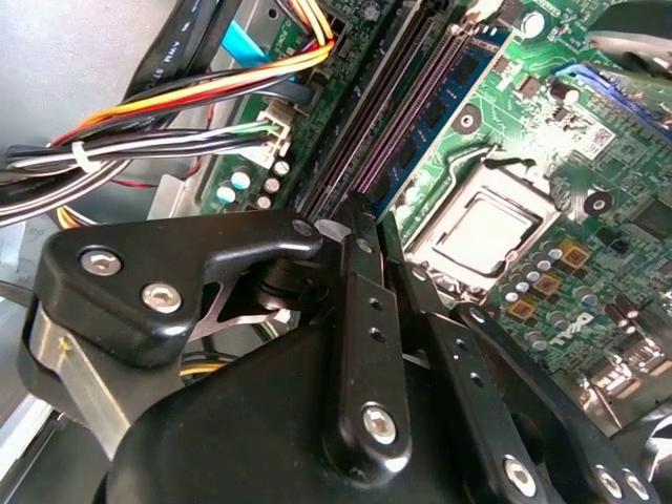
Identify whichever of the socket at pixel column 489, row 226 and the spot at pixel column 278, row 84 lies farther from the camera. The socket at pixel column 489, row 226
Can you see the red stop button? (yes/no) No
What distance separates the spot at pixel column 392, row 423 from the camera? About 2.6 in
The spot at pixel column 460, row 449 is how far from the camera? About 2.9 in
